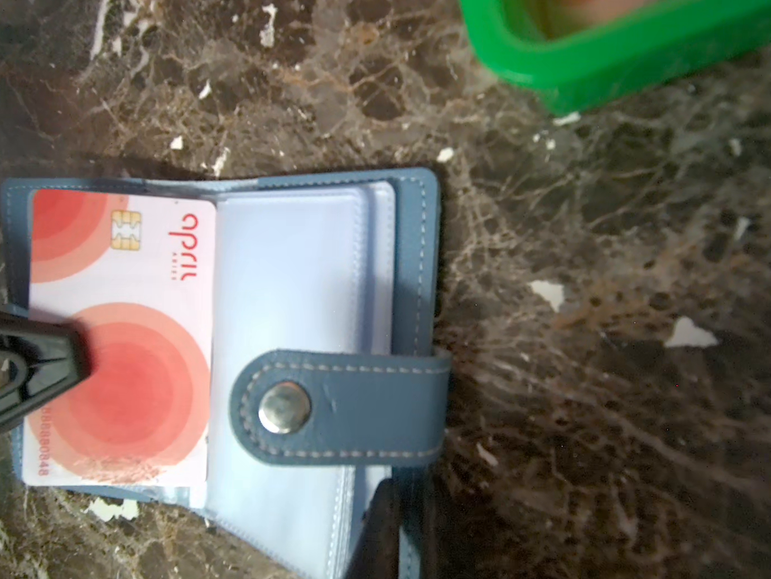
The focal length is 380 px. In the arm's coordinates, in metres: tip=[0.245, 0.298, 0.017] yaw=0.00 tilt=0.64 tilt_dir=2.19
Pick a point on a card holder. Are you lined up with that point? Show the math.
Card holder: at (372, 380)
Where the gripper would land if it went straight down: (408, 495)
Gap right in the picture ≈ 0.002 m
Gap up in the picture ≈ 0.031 m
Picture right, in the arm's axes = (cos(yaw), sin(yaw)) = (cos(0.00), sin(0.00)) = (1.000, 0.000)
Picture up, in the arm's axes = (-sin(yaw), cos(yaw)) = (0.000, 1.000)
Move = gap right × picture right + gap up × picture up = 0.002 × (1.000, 0.000) + 0.031 × (0.000, 1.000) = (0.002, 0.031) m
Target = tip + move = (0.245, 0.298) + (0.002, 0.031) = (0.247, 0.329) m
Length of the move = √(0.002² + 0.031²) = 0.031 m
Lined up (within 0.02 m)? 0.031 ≥ 0.02, so no
